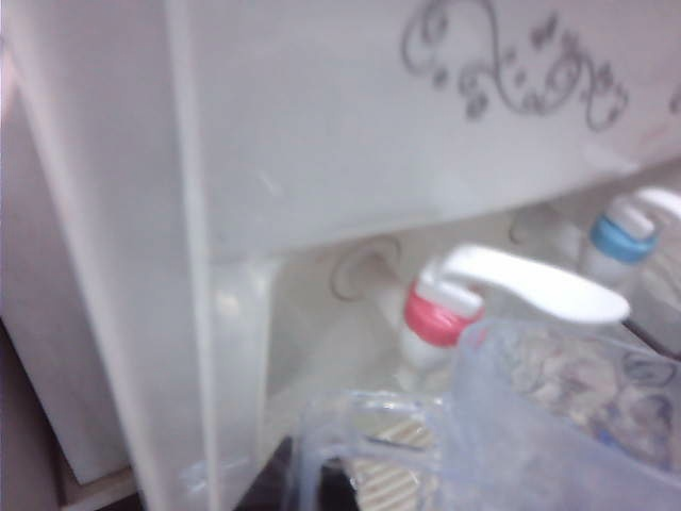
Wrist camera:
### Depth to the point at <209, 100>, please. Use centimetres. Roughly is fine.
8 centimetres.

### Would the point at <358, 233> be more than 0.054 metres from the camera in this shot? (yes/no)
Yes.

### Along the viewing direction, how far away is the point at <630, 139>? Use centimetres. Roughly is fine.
15 centimetres.

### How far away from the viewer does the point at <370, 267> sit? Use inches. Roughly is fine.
8 inches.

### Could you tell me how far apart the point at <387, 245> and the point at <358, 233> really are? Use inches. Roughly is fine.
3 inches.

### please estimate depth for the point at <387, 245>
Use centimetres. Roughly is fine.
19 centimetres.

